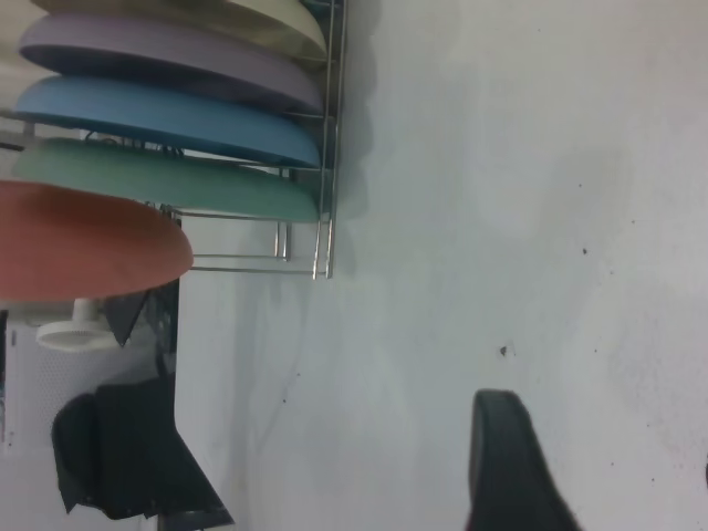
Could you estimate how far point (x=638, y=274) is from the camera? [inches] 9.4
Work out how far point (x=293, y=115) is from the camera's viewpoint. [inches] 16.8
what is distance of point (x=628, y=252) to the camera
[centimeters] 24.3
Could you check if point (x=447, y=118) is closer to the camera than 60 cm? yes
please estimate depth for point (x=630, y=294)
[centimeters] 24.2
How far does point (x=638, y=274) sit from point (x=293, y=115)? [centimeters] 25.2
